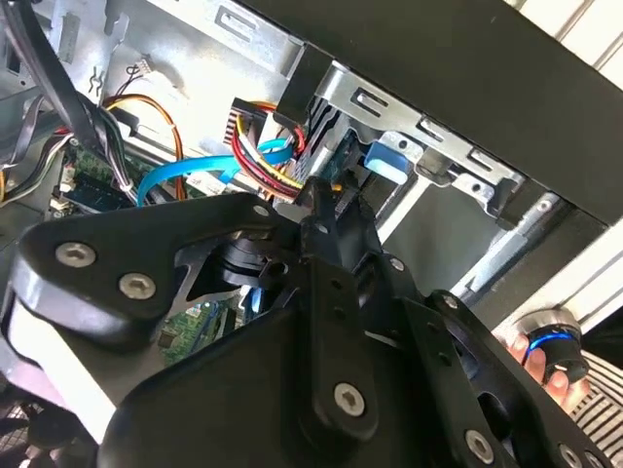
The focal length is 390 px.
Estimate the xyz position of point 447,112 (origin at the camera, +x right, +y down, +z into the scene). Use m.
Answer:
(0.044, -0.038, 0.122)

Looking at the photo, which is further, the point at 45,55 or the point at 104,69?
the point at 104,69

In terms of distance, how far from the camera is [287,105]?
0.126 meters

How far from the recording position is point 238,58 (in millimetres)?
274

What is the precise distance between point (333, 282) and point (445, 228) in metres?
0.158

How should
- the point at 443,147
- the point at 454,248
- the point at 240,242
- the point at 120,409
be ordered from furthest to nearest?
the point at 454,248 → the point at 443,147 → the point at 240,242 → the point at 120,409

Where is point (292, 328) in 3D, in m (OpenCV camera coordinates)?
(-0.004, 0.020, 0.081)

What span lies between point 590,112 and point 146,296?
0.458 ft

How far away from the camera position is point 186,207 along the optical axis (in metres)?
0.097

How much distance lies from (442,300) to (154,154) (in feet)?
0.866

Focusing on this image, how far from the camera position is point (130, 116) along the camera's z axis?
0.958 feet

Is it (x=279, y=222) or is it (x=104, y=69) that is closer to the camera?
(x=279, y=222)

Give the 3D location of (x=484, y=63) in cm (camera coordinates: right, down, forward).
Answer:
(5.2, -5.0, 11.4)

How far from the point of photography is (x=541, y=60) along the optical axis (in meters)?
0.113

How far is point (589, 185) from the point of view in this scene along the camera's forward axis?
13.5cm

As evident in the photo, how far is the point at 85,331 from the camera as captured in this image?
65 mm

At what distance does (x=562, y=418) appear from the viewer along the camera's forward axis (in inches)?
3.39

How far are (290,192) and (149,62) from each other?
19.0 cm

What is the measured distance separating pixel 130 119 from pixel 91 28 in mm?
88

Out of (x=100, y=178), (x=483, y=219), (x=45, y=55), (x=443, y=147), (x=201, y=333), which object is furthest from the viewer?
(x=201, y=333)

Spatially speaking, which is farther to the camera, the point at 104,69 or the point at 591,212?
the point at 104,69

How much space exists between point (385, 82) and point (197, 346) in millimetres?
338

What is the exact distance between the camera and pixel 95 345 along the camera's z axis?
6.6 cm
